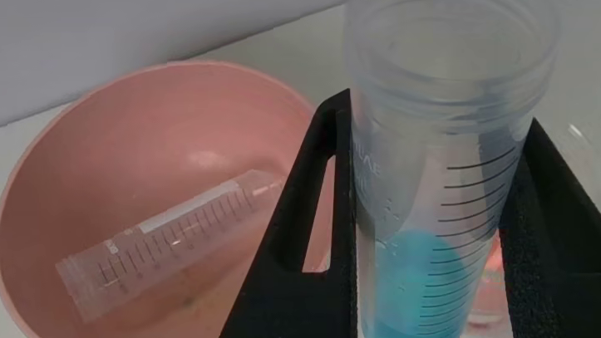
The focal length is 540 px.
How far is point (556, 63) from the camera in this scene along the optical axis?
358mm

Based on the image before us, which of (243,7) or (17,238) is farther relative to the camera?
(243,7)

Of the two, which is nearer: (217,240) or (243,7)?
(217,240)

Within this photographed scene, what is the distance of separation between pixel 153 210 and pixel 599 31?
33.5cm

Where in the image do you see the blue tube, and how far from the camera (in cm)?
(421, 280), 11.3 cm

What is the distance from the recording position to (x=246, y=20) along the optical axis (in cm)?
37.8

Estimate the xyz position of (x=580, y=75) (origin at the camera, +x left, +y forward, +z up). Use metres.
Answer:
(-0.199, 0.355, 0.066)

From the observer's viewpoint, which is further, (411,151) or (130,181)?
(130,181)

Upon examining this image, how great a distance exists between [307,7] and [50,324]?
26.2 centimetres

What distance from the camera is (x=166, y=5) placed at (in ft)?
1.110

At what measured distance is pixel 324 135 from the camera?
0.372ft

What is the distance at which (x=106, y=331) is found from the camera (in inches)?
10.16

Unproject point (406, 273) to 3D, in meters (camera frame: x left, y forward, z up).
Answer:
(-0.022, 0.113, -0.022)

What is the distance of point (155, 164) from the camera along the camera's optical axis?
0.311 meters

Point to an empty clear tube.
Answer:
(164,242)

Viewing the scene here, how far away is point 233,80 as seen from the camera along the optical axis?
28.0 centimetres

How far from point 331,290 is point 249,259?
0.764ft

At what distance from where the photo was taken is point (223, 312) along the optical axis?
0.951 feet

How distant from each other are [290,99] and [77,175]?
0.370 ft
